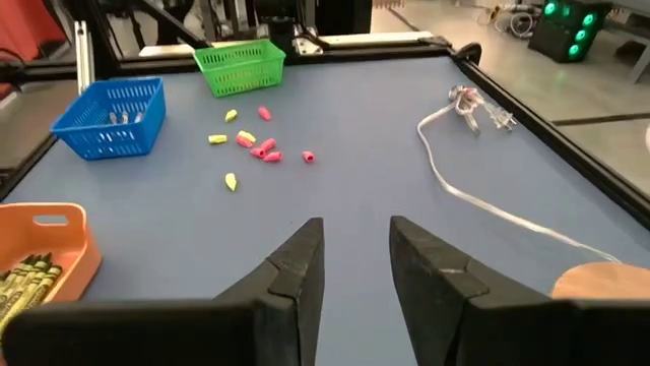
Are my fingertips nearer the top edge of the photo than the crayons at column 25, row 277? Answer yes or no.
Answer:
yes
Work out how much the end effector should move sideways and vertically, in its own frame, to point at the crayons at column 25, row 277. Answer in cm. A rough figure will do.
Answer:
28 centimeters to the left and 13 centimeters down
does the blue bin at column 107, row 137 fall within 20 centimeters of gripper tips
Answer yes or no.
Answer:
no
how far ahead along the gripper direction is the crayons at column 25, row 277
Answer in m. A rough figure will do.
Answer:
~0.15 meters
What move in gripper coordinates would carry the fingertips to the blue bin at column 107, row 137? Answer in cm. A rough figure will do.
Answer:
30 centimeters to the left, 4 centimeters down and 33 centimeters forward
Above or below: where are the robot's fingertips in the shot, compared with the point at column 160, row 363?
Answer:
above
